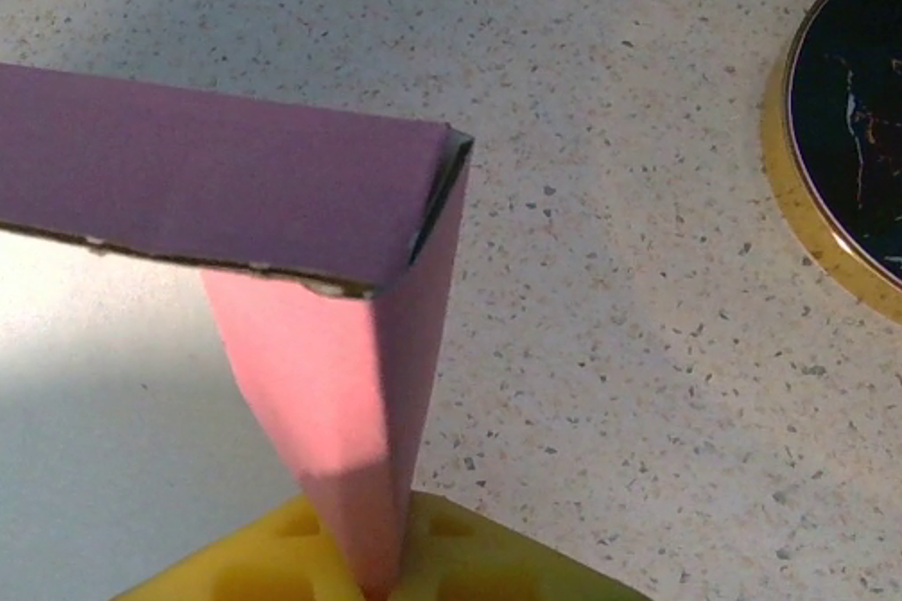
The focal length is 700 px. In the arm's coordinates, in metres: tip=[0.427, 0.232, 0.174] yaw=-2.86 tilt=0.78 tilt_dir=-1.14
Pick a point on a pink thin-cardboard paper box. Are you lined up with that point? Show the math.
Pink thin-cardboard paper box: at (131, 167)
Where the gripper would land if lowered vertically: (445, 511)
Gap right in the picture ~ -0.012 m
Gap up in the picture ~ 0.031 m
Picture right, in the arm's axes = (cos(yaw), sin(yaw)) = (cos(-2.86), sin(-2.86)) = (-0.961, -0.278)
Picture up, in the arm's axes = (-sin(yaw), cos(yaw)) = (0.278, -0.961)
Move = gap right * picture right + gap up * picture up = -0.012 * (-0.961, -0.278) + 0.031 * (0.278, -0.961) = (0.020, -0.026) m
New position = tip + move = (0.427, 0.232) + (0.020, -0.026) = (0.447, 0.206) m
Distance to move = sqrt(0.020**2 + (-0.026)**2) = 0.033 m
Lined up (within 0.02 m)? 0.033 >= 0.02, so no
